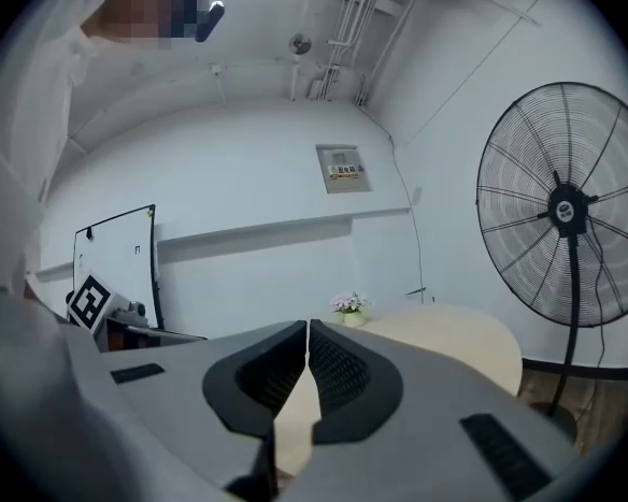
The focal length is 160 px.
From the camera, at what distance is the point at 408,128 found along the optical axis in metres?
1.305

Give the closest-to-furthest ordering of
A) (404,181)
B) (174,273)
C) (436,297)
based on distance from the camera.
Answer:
(174,273) < (436,297) < (404,181)

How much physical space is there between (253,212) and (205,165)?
0.676 metres

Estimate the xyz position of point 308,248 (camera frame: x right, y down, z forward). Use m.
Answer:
(-0.051, -0.018, 1.402)

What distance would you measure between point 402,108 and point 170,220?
248.0 centimetres

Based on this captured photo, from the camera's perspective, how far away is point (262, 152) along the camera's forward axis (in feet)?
4.286

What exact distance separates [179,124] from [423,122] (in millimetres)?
2540

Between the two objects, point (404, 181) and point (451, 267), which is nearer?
point (451, 267)

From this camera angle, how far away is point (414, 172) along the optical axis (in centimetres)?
141.1

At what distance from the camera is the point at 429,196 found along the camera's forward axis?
131.1 centimetres

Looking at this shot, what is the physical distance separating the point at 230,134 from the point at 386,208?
167.9 cm

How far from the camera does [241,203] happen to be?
1197mm

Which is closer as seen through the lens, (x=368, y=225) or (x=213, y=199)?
(x=213, y=199)

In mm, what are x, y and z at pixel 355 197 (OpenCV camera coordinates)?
(373, -481, 1397)

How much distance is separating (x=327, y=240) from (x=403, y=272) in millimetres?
789

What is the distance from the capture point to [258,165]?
127.7 cm

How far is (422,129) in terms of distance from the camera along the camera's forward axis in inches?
45.81

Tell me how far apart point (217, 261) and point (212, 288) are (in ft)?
0.745

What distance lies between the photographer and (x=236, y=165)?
4.067ft

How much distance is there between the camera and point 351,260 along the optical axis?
1.464 m

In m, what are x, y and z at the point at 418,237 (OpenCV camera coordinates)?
(1.085, -0.138, 1.523)

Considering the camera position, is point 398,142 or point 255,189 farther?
point 398,142

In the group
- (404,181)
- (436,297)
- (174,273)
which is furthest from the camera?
(404,181)
